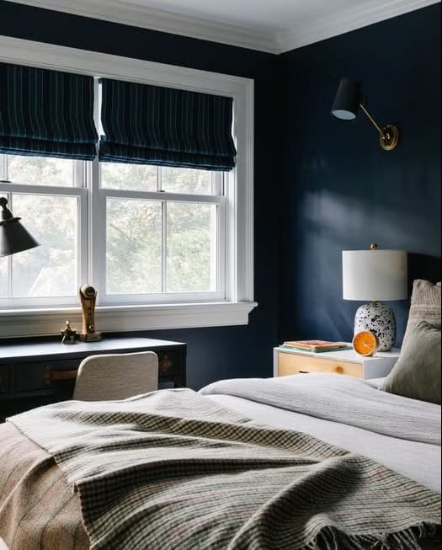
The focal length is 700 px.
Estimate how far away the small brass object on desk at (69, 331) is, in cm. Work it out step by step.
Edges: (68, 320), (68, 344)
Real size ≈ 12.4 cm
Size in the image = 344 - 320 = 24 px
Distance from the camera = focal length · real size / size in the image = 700 · 12.4 / 24 = 361.7 cm
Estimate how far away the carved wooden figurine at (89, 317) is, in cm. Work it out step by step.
Edges: (89, 285), (91, 341)
Real size ≈ 30.5 cm
Size in the image = √((91 - 89)² + (341 - 285)²) = 56 px
Distance from the camera = focal length · real size / size in the image = 700 · 30.5 / 56 = 381.2 cm
